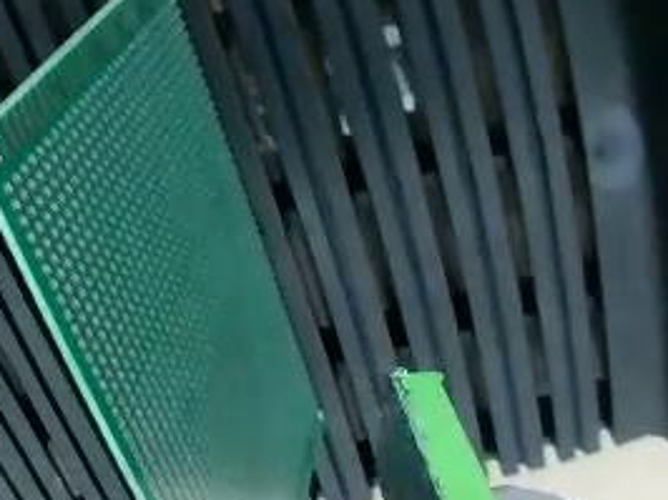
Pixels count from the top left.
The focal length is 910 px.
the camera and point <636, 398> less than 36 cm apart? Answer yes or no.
yes
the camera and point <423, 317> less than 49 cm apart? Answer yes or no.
yes
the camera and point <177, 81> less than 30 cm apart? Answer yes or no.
yes
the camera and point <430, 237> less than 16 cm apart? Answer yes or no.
no
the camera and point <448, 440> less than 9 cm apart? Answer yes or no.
no
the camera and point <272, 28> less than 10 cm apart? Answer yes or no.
no
